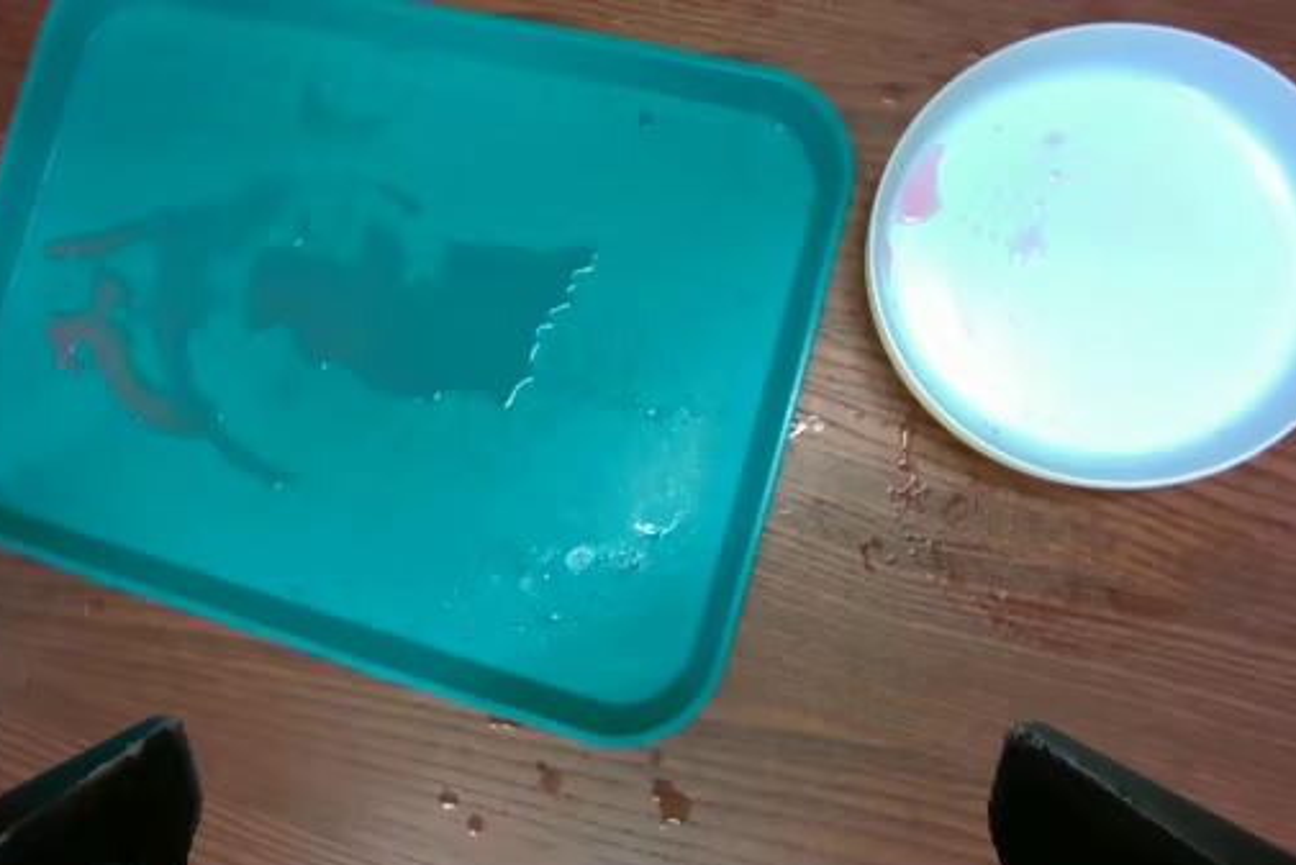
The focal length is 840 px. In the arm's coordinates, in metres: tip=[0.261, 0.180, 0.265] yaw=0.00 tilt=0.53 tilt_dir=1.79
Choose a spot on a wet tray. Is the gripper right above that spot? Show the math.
Wet tray: at (368, 376)
Spot straight below the gripper: (671, 591)
Offset right in the picture ≈ -0.143 m
Offset up in the picture ≈ 0.098 m
Picture right, in the arm's axes = (cos(yaw), sin(yaw)) = (cos(0.00), sin(0.00)) = (1.000, 0.000)
Picture up, in the arm's axes = (-sin(yaw), cos(yaw)) = (0.000, 1.000)
Move = offset right × picture right + offset up × picture up = -0.143 × (1.000, 0.000) + 0.098 × (0.000, 1.000) = (-0.143, 0.098) m
Target = tip + move = (0.261, 0.180) + (-0.143, 0.098) = (0.118, 0.278) m
Length of the move = √((-0.143)² + 0.098²) = 0.173 m
Lined up (within 0.02 m)? 0.173 ≥ 0.02, so no
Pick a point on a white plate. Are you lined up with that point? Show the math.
White plate: at (1125, 239)
Spot straight below the gripper: (671, 591)
Offset right in the picture ≈ 0.188 m
Offset up in the picture ≈ 0.148 m
Picture right, in the arm's axes = (cos(yaw), sin(yaw)) = (cos(0.00), sin(0.00)) = (1.000, 0.000)
Picture up, in the arm's axes = (-sin(yaw), cos(yaw)) = (0.000, 1.000)
Move = offset right × picture right + offset up × picture up = 0.188 × (1.000, 0.000) + 0.148 × (0.000, 1.000) = (0.188, 0.148) m
Target = tip + move = (0.261, 0.180) + (0.188, 0.148) = (0.449, 0.328) m
Length of the move = √(0.188² + 0.148²) = 0.239 m
Lined up (within 0.02 m)? 0.239 ≥ 0.02, so no
